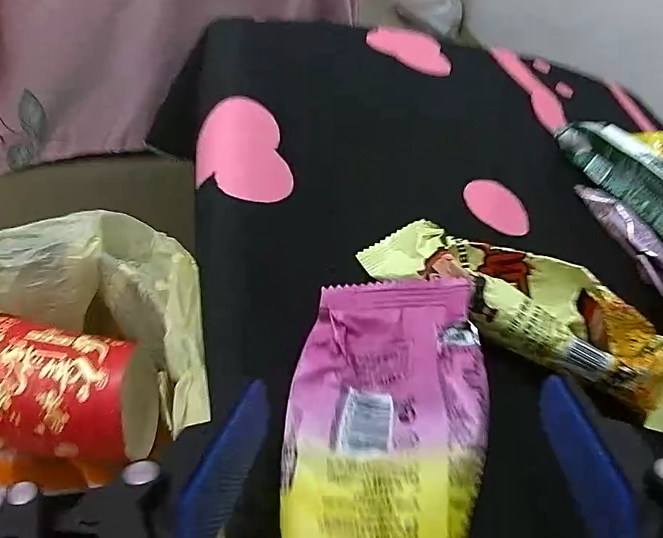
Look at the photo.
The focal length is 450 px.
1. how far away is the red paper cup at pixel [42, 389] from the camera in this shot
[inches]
5.8 inches
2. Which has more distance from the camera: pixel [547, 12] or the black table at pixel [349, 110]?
pixel [547, 12]
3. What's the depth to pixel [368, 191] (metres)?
0.225 metres
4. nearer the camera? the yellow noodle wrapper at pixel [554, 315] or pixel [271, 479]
pixel [271, 479]
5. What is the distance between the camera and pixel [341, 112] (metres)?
0.265 metres
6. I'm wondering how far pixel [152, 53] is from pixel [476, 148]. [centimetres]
35.3 centimetres
